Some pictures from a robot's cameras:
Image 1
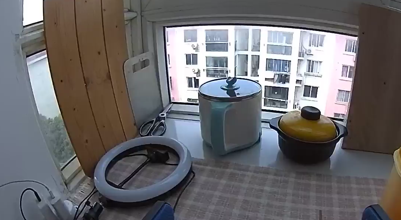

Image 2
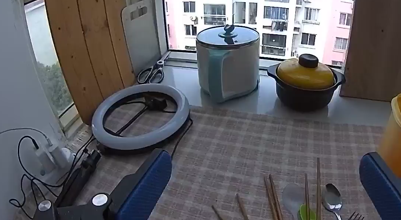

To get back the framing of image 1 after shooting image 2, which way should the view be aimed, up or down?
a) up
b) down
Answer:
a
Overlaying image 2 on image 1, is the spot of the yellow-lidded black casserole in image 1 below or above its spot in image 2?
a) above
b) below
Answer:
b
